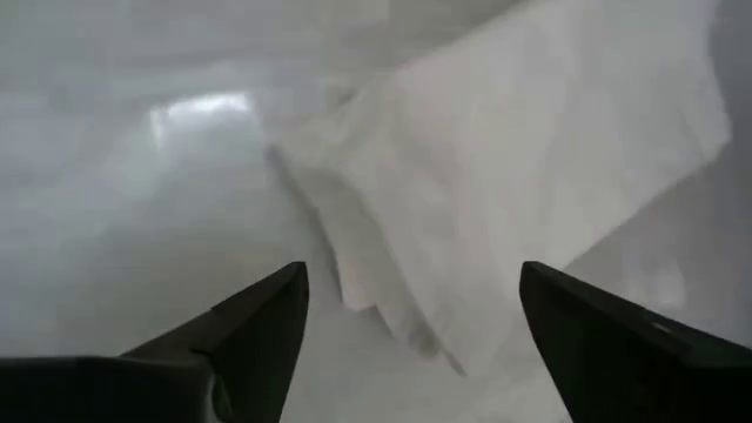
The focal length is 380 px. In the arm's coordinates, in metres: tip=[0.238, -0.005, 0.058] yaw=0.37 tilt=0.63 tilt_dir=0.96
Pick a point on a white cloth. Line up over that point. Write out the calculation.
White cloth: at (489, 159)
Where the gripper would land: (320, 256)
Gap right in the image ~ 0.095 m
Gap up in the image ~ 0.048 m
Image right, in the arm's axes = (cos(yaw), sin(yaw)) = (cos(0.37), sin(0.37)) = (0.932, 0.362)
Image up, in the arm's axes = (-sin(yaw), cos(yaw)) = (-0.362, 0.932)
Move = gap right * image right + gap up * image up = 0.095 * (0.932, 0.362) + 0.048 * (-0.362, 0.932) = (0.071, 0.079) m
Target = tip + move = (0.238, -0.005) + (0.071, 0.079) = (0.309, 0.074) m
Length of the move = sqrt(0.071**2 + 0.079**2) = 0.106 m
Lined up before the move (within 0.02 m)? 0.106 >= 0.02, so no
